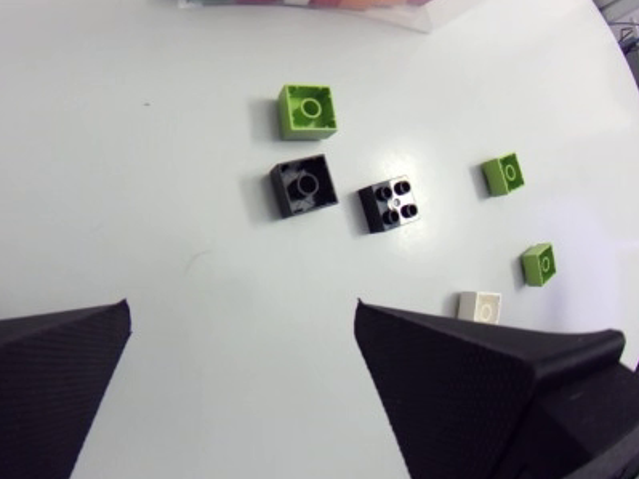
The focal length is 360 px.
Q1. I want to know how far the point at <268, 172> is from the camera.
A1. around 22.7 cm

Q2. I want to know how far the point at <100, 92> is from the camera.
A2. around 18.8 cm

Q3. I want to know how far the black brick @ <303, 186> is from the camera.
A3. around 22.4 cm

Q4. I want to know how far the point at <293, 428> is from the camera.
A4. around 22.6 cm

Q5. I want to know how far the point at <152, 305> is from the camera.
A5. around 19.7 cm

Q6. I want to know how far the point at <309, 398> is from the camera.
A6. around 23.1 cm

